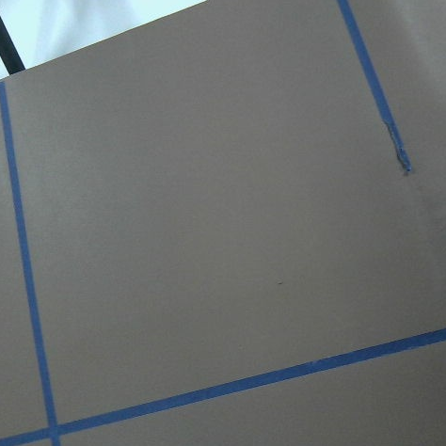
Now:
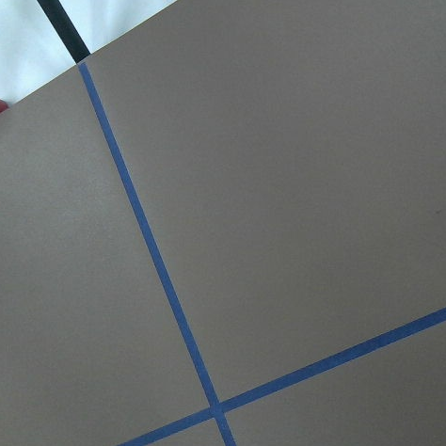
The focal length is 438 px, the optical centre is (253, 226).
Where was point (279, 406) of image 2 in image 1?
[108, 437]
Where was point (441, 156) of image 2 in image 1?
[292, 233]
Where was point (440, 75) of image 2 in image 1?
[306, 160]
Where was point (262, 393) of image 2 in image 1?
[95, 423]
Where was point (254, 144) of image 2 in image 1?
[137, 189]
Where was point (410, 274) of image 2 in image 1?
[245, 336]
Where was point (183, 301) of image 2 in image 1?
[44, 324]
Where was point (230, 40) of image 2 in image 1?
[135, 89]
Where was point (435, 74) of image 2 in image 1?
[302, 158]
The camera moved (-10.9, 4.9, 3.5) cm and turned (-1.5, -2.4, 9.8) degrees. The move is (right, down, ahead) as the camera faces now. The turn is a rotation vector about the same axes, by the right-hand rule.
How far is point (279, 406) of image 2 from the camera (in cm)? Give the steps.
In image 1: (108, 437)
Lens distortion: small
Corrected for the turn = (108, 437) rotated by (1.5, 2.4, -9.8) degrees = (166, 440)
Disparity in x = 166 − 279 = -113 px
Pixels from centre = 166 − 253 = -87 px
Depth = (focal length × move right − pixels from centre × move ahead) / disparity = (438 × (-10.9) − (-87) × 3.5) / (-113) = (-4774.2 − (-304.5)) / (-113) = -4469.7 / (-113) = 39.6 cm
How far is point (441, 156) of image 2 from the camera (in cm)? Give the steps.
In image 1: (292, 233)
Lens distortion: small
Corrected for the turn = (292, 233) rotated by (1.5, 2.4, -9.8) degrees = (310, 213)
Disparity in x = 310 − 441 = -131 px
Pixels from centre = 310 − 253 = 57 px
Depth = (focal length × move right − pixels from centre × move ahead) / disparity = (438 × (-10.9) − 57 × 3.5) / (-131) = (-4774.2 − 199.5) / (-131) = -4973.7 / (-131) = 38.0 cm
